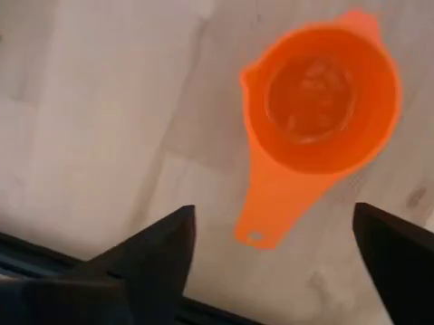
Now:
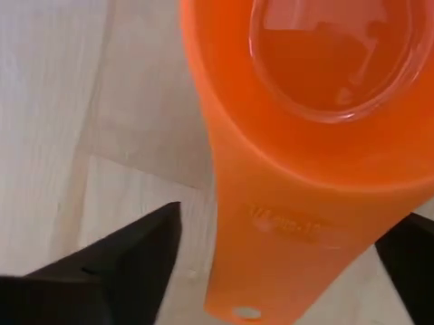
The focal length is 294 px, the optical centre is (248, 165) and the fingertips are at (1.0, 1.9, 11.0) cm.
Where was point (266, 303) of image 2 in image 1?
[265, 231]
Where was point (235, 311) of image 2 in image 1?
[248, 235]
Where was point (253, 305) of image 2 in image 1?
[258, 230]
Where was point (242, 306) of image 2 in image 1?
[252, 231]
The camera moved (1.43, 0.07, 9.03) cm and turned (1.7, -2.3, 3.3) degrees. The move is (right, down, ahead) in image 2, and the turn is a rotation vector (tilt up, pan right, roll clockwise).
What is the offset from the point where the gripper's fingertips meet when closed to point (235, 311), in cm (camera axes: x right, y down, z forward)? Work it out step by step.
Match in image 1: (248, 235)
Lens distortion: small
Without the rotation = (248, 235) rotated by (-1.7, 2.3, -3.3) degrees = (264, 244)
Parallax in y = 244 - 311 = -67 px
Pixels from centre = 244 - 165 = 79 px
Depth = (focal length * move down - pixels from centre * move ahead) / parallax = (294 * 0.07 - 79 * 9.03) / (-67) = (20.58 - 713.37) / (-67) = -692.79 / (-67) = 10.3 cm
Right of the camera = (x - centre x) * depth / focal length = (235 - 248) * 10.3 / 294 = -0.5 cm
Down from the camera = (y - centre y) * depth / focal length = (311 - 165) * 10.3 / 294 = 5.1 cm
From the fingertips = (right, down, depth) - fingertips = (-0.5, 5.1, 10.3) - (1.0, 1.9, 11.0) = (-1.5, 3.2, -0.7) cm
Is that point where the fingertips would close? no
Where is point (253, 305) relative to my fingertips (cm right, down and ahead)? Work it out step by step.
Match in image 1: (258, 230)
Lens distortion: small
Without the rotation = (258, 230) rotated by (-1.7, 2.3, -3.3) degrees = (274, 238)
Parallax in y = 238 - 305 = -67 px
Pixels from centre = 238 - 165 = 73 px
Depth = (focal length * move down - pixels from centre * move ahead) / parallax = (294 * 0.07 - 73 * 9.03) / (-67) = (20.58 - 659.19) / (-67) = -638.61 / (-67) = 9.5 cm
Right of the camera = (x - centre x) * depth / focal length = (253 - 248) * 9.5 / 294 = 0.2 cm
Down from the camera = (y - centre y) * depth / focal length = (305 - 165) * 9.5 / 294 = 4.5 cm
From the fingertips = (right, down, depth) - fingertips = (0.2, 4.5, 9.5) - (1.0, 1.9, 11.0) = (-0.8, 2.6, -1.5) cm
Is that point where the fingertips would close? no
